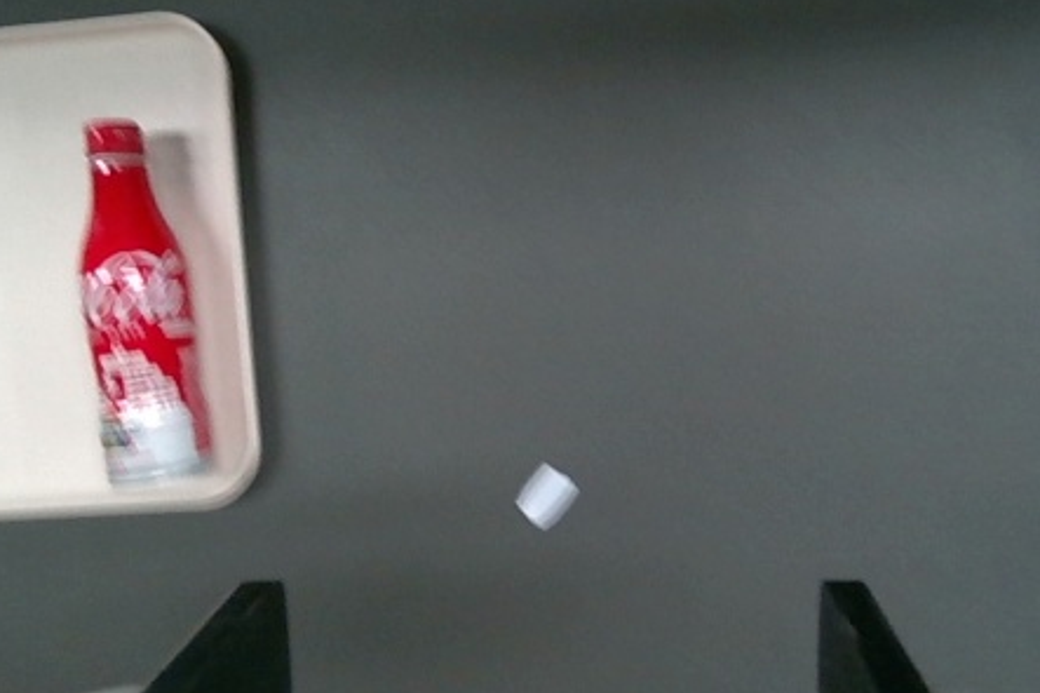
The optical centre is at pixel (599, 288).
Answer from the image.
Estimate the camera-relative 3D coordinates of the bottle. Units: metres. Axes: x right, y down, z forward. (-0.241, 0.018, 0.468)
